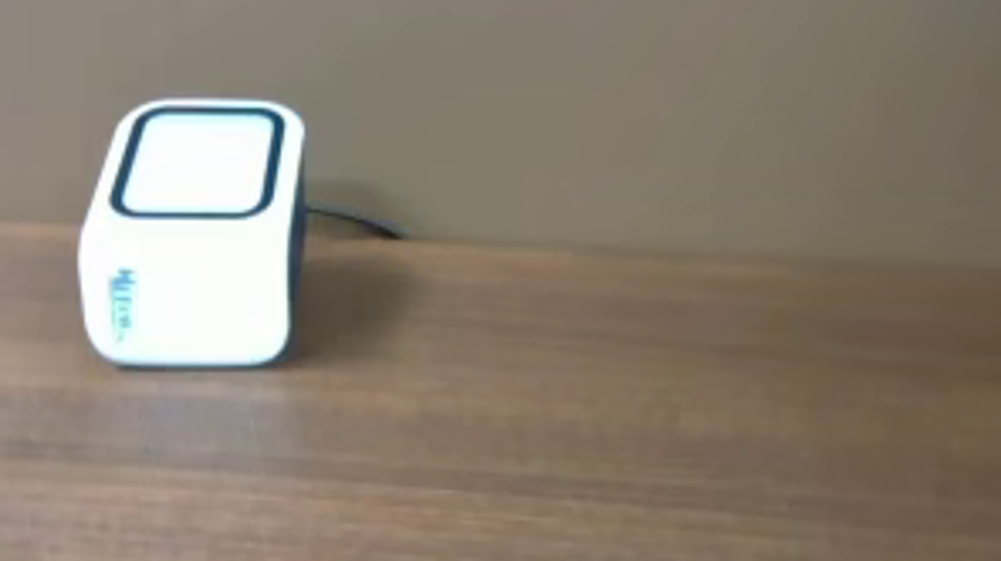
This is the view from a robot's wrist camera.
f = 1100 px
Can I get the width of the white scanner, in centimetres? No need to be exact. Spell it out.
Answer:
nine centimetres
